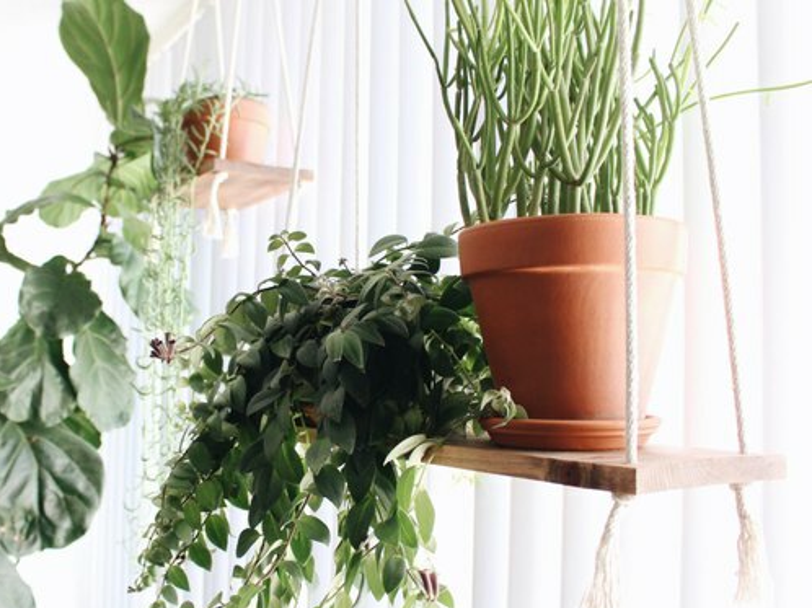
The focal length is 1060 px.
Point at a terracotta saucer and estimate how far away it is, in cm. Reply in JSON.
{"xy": [566, 434], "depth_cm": 76.2}
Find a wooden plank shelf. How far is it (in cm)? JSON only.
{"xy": [613, 465], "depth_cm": 66.7}
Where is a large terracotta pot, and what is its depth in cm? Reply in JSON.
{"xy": [569, 318], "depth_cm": 78.3}
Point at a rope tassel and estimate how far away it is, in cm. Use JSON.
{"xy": [607, 568], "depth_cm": 71.0}
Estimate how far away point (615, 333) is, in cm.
78.1
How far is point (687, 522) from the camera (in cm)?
105.9
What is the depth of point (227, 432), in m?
1.00
